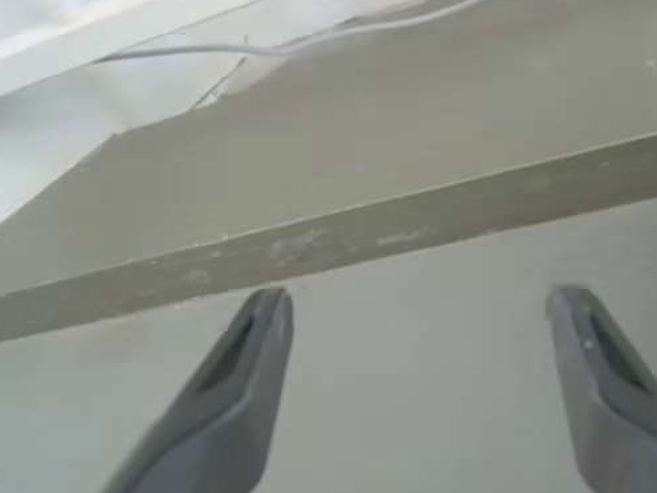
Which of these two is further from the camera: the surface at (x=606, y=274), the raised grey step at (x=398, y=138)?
raised grey step at (x=398, y=138)

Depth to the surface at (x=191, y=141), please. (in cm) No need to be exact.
80

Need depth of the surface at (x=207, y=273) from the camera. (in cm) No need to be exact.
69

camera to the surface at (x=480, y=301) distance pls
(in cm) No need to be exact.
55

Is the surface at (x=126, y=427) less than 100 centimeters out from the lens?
yes

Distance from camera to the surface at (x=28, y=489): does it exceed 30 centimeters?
yes

